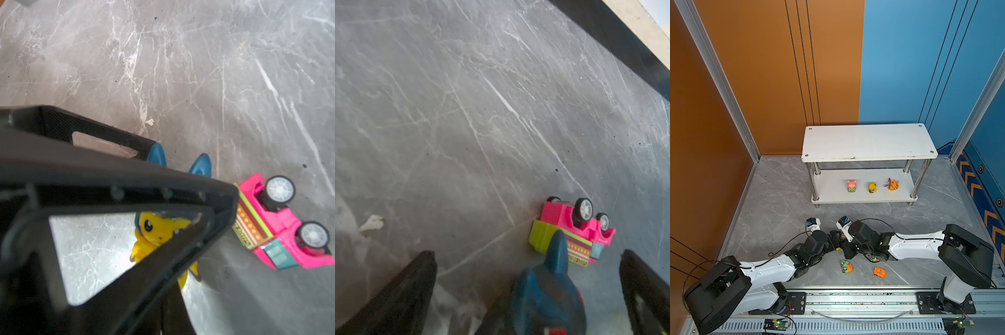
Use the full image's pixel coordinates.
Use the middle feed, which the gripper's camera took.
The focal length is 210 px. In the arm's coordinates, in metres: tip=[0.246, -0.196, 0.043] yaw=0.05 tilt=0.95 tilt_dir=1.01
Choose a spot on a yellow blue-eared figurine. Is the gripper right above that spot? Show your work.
Yellow blue-eared figurine: pixel (543, 297)
Spot straight below the gripper: (489, 251)
Gap right in the picture ≈ 0.007 m
Gap up in the picture ≈ -0.012 m
Picture right, in the arm's axes = (cos(yaw), sin(yaw)) = (cos(0.05), sin(0.05)) = (0.999, 0.050)
Picture up, in the arm's axes = (-sin(yaw), cos(yaw)) = (-0.050, 0.999)
Move = gap right × picture right + gap up × picture up = 0.007 × (0.999, 0.050) + (-0.012) × (-0.050, 0.999) = (0.008, -0.012) m
Target = tip + move = (0.246, -0.196) + (0.008, -0.012) = (0.254, -0.208) m
Length of the move = √(0.008² + (-0.012)²) = 0.014 m
Lined up (within 0.02 m)? 0.014 < 0.02, so yes
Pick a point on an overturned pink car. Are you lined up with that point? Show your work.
Overturned pink car: pixel (573, 227)
Spot straight below the gripper: (489, 251)
Gap right in the picture ≈ 0.040 m
Gap up in the picture ≈ 0.011 m
Picture right, in the arm's axes = (cos(yaw), sin(yaw)) = (cos(0.05), sin(0.05)) = (0.999, 0.050)
Picture up, in the arm's axes = (-sin(yaw), cos(yaw)) = (-0.050, 0.999)
Move = gap right × picture right + gap up × picture up = 0.040 × (0.999, 0.050) + 0.011 × (-0.050, 0.999) = (0.039, 0.013) m
Target = tip + move = (0.246, -0.196) + (0.039, 0.013) = (0.285, -0.183) m
Length of the move = √(0.039² + 0.013²) = 0.041 m
Lined up (within 0.02 m)? 0.041 ≥ 0.02, so no
